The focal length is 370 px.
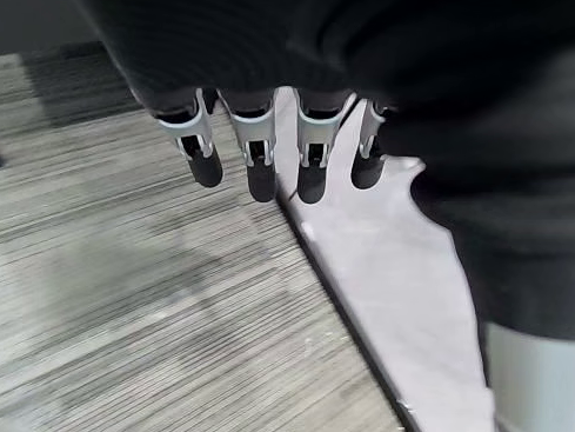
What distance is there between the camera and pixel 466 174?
5.6 cm

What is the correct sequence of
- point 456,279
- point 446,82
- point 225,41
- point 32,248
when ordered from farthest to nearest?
point 32,248 → point 456,279 → point 225,41 → point 446,82

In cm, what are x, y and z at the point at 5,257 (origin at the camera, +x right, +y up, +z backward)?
(-44.0, -6.6, -58.0)

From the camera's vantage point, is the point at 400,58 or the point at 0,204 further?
the point at 0,204

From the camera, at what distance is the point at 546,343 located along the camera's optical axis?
6.1 cm

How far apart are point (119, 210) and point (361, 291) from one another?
463mm

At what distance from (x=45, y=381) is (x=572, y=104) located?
26.20 inches

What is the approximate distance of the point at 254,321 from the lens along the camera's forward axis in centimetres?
71.0

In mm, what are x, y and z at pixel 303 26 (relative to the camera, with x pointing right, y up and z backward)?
(3, 30, -63)

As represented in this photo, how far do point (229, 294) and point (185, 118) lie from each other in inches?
24.24

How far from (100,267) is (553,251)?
26.92 inches

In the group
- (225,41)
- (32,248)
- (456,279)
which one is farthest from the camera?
(32,248)

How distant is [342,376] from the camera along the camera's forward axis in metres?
0.64

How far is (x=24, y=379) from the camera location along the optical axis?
0.51m

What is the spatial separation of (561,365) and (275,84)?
78 mm

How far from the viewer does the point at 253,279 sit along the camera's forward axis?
710mm

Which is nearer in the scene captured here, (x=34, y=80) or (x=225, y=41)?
(x=225, y=41)

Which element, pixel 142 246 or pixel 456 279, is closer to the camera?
pixel 456 279

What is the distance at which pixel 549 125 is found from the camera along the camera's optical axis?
0.05 m

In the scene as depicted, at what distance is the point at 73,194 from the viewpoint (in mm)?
666

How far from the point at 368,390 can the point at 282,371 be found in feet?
0.55

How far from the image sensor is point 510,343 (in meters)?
0.07

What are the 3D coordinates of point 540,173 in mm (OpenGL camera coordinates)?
(34, 6, -50)
